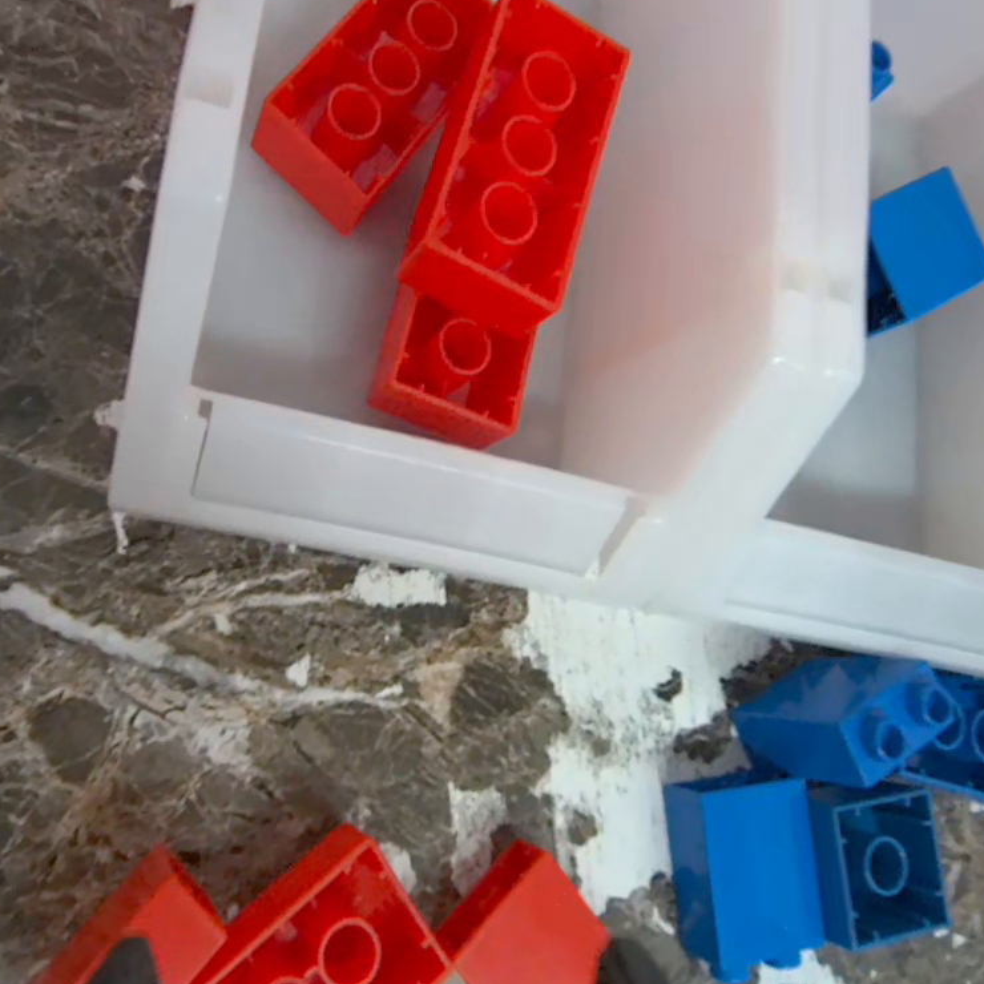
<question>Measuring how far the red lego @ column 329, row 964 is from the blue lego @ column 745, row 875, with the tape's end hooked on the blue lego @ column 745, row 875, which way does the tape run across the photo: right or left?</question>
<answer>Left</answer>
<question>After a horizontal flip of this frame, like a selfie preview, where would the studded blue brick @ column 870, row 826 appear: left or right?</question>
<answer>Left</answer>
<question>With left and right reversed by mistake, which of the studded blue brick @ column 870, row 826 or the red lego @ column 329, row 964 would be picked as 'the one on the left'?</question>
<answer>The studded blue brick</answer>
<question>Imagine arms parked at each side of the frame. Which arm, right or left, would need to stretch more to reach the blue lego @ column 745, row 875?</question>
<answer>Left</answer>
